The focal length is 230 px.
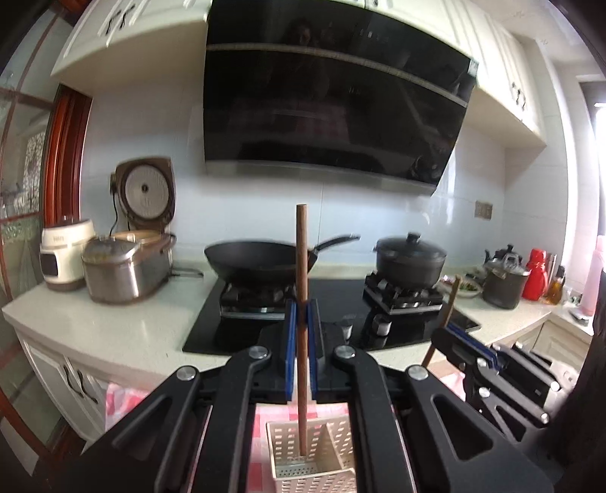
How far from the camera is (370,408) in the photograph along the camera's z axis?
5.3cm

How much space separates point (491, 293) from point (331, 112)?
0.881 m

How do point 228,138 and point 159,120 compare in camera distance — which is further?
point 159,120

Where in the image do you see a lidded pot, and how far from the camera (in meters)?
(410, 261), 0.605 meters

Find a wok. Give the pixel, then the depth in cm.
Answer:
(261, 258), 73.6 cm

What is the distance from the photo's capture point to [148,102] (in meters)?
0.692

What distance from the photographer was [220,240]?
0.890 meters

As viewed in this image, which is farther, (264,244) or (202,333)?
(264,244)

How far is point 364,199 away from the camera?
93.6cm

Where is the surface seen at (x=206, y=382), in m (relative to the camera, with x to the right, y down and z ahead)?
(-0.034, 0.047, 0.069)

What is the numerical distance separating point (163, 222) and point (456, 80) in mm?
1187

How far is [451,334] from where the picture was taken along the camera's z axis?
0.132 meters

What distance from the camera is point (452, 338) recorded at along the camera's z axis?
130mm

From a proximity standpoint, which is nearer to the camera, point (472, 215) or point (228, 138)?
point (228, 138)

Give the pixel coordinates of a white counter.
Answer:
[94, 325]

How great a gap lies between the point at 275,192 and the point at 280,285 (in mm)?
431

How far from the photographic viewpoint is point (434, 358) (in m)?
0.426

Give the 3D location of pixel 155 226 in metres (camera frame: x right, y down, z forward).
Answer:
(-0.554, -0.087, 0.758)

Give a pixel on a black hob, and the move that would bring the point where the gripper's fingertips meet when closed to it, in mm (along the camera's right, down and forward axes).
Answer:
(341, 303), offset (118, 129, 562)

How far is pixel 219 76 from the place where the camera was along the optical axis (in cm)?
51.3

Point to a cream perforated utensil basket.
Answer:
(314, 473)

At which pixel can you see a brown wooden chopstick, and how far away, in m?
(302, 265), 0.131 m

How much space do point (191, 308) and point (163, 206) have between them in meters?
0.409
